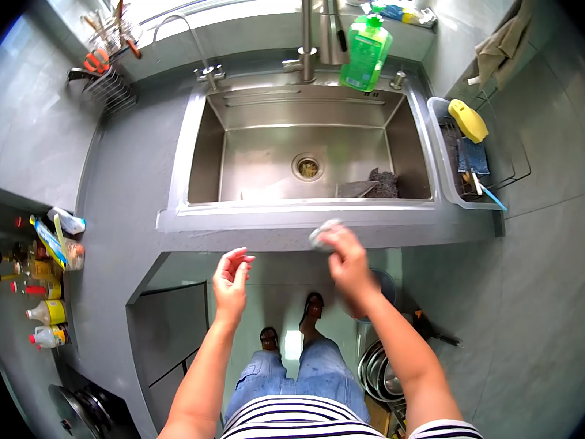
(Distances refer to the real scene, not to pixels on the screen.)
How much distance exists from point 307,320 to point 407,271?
0.627m

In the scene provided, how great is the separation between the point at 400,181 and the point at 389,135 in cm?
19.8

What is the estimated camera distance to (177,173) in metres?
0.539

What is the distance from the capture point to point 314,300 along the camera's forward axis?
1.174m

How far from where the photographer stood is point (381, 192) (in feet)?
2.305

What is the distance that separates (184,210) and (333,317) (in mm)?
1032

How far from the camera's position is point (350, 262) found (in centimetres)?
39.9

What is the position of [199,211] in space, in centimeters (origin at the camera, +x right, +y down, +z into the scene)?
(-22.6, -2.2, 51.3)

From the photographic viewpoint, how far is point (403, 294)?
117.2 centimetres

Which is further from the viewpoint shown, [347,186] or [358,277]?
[347,186]

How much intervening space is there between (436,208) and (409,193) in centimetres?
22.1

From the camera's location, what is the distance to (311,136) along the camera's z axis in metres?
1.262

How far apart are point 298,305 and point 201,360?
3.453 ft

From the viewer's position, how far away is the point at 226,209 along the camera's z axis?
0.517 meters

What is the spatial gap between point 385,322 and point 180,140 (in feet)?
2.197

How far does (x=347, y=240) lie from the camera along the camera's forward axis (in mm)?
415

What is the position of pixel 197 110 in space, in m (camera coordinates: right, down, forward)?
(-0.287, -0.328, 0.579)

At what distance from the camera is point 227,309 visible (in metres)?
0.364

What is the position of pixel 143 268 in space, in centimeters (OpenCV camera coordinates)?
(-40.1, 12.7, 49.9)
